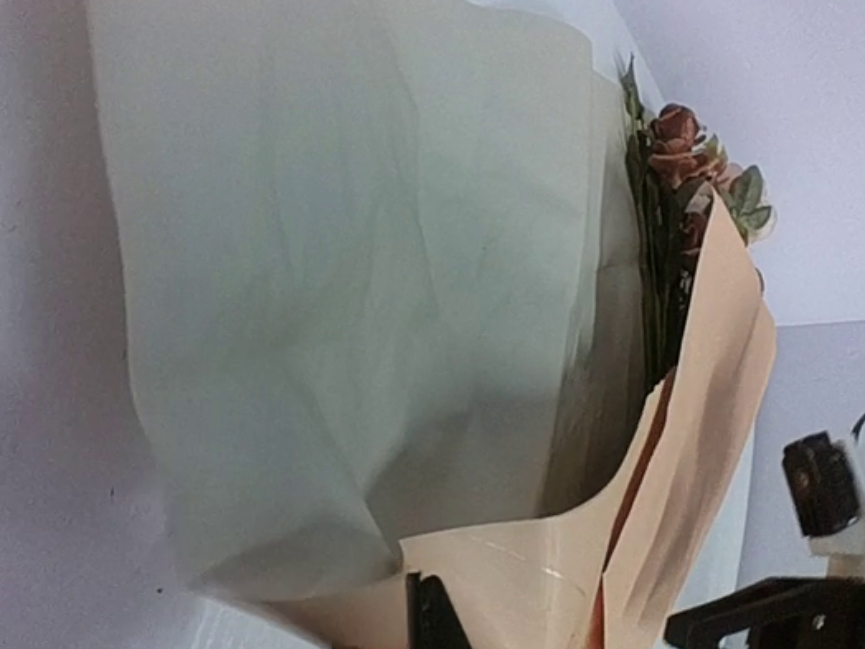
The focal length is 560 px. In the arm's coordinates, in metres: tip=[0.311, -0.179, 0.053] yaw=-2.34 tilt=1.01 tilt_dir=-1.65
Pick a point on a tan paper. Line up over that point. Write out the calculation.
Tan paper: at (705, 420)
Where the gripper would land: (243, 537)
Error right in the image ≈ 0.269 m
Error up in the image ≈ 0.013 m
Image right, in the arm's axes = (cos(yaw), sin(yaw)) = (cos(-2.34), sin(-2.34)) = (-0.696, -0.718)
Image up, in the arm's axes = (-sin(yaw), cos(yaw)) = (0.718, -0.696)
Move = error right × image right + error up × image up = 0.269 × (-0.696, -0.718) + 0.013 × (0.718, -0.696) = (-0.178, -0.202) m
New position = tip + move = (0.311, -0.179) + (-0.178, -0.202) = (0.133, -0.381) m
Length of the move = √((-0.178)² + (-0.202)²) = 0.269 m
Already lined up (within 0.02 m)? 0.269 ≥ 0.02, so no
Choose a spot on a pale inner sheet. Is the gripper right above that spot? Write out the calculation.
Pale inner sheet: at (326, 255)
Where the gripper would land: (243, 537)
Error right in the image ≈ 0.025 m
Error up in the image ≈ 0.075 m
Image right, in the arm's axes = (cos(yaw), sin(yaw)) = (cos(-2.34), sin(-2.34)) = (-0.696, -0.718)
Image up, in the arm's axes = (-sin(yaw), cos(yaw)) = (0.718, -0.696)
Move = error right × image right + error up × image up = 0.025 × (-0.696, -0.718) + 0.075 × (0.718, -0.696) = (0.036, -0.070) m
New position = tip + move = (0.311, -0.179) + (0.036, -0.070) = (0.347, -0.249) m
Length of the move = √(0.036² + (-0.070)²) = 0.079 m
Lined up (within 0.02 m)? 0.079 ≥ 0.02, so no
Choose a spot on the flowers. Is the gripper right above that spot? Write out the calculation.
Flowers: at (685, 172)
Where the gripper would land: (243, 537)
Error right in the image ≈ 0.300 m
Error up in the image ≈ 0.178 m
Image right, in the arm's axes = (cos(yaw), sin(yaw)) = (cos(-2.34), sin(-2.34)) = (-0.696, -0.718)
Image up, in the arm's axes = (-sin(yaw), cos(yaw)) = (0.718, -0.696)
Move = error right × image right + error up × image up = 0.300 × (-0.696, -0.718) + 0.178 × (0.718, -0.696) = (-0.081, -0.339) m
New position = tip + move = (0.311, -0.179) + (-0.081, -0.339) = (0.230, -0.518) m
Length of the move = √((-0.081)² + (-0.339)²) = 0.349 m
Lined up (within 0.02 m)? 0.349 ≥ 0.02, so no
